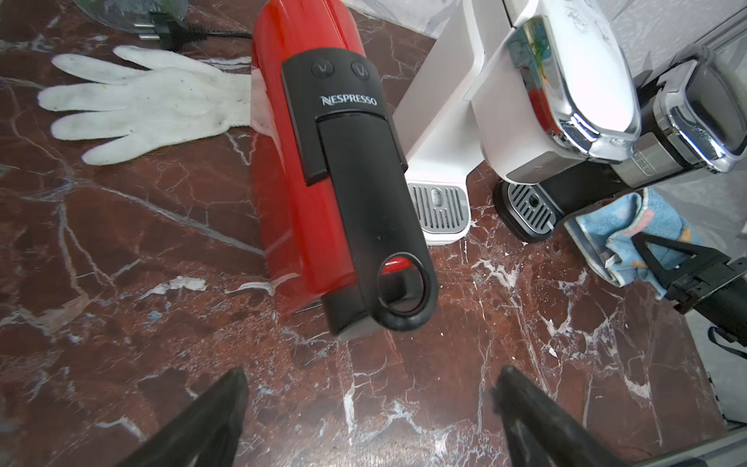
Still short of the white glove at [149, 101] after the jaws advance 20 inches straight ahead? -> no
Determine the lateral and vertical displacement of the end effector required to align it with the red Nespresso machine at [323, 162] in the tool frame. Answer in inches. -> left: 0.9 inches, up: 2.3 inches
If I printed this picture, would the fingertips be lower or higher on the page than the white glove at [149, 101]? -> lower
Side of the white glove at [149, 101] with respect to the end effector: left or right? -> left
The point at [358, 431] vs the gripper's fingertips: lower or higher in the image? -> lower
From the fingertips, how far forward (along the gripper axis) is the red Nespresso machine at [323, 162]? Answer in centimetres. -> 6.8 centimetres
